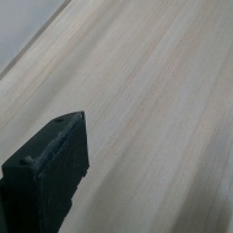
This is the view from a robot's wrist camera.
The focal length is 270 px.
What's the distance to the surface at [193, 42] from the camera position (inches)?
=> It's about 6.4 in away.
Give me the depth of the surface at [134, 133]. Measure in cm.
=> Its depth is about 13.7 cm.
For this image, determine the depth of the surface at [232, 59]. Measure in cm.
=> It's 15.7 cm away.
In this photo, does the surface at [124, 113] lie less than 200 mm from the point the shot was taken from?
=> yes
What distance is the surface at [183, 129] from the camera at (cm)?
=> The surface at [183, 129] sits about 13.7 cm away.
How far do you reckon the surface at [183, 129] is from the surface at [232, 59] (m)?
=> About 0.061 m, straight-line.
